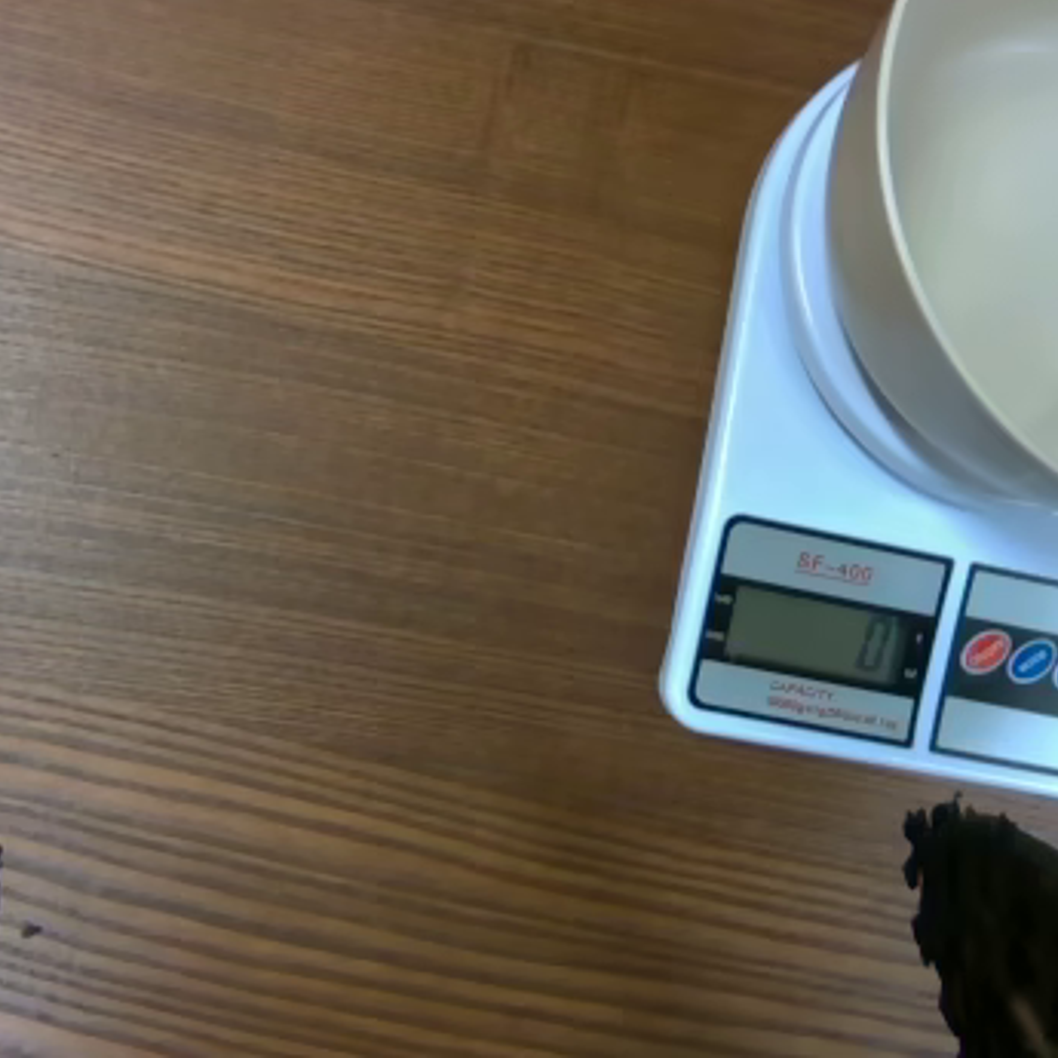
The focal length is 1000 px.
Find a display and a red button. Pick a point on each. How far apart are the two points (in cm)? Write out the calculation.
Display: at (798, 633), depth ≈ 27.9 cm
Red button: at (982, 654), depth ≈ 28.3 cm
Gap in the image plane ≈ 5.5 cm
Depth gap = 28.3 - 27.9 = 0.4 cm
Distance = sqrt(gap in the image plane^2 + depth gap^2) = sqrt(5.5^2 + 0.4^2) = 5.5 cm
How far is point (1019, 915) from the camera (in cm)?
8.3
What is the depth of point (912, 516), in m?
0.280
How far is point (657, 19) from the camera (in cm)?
30.9
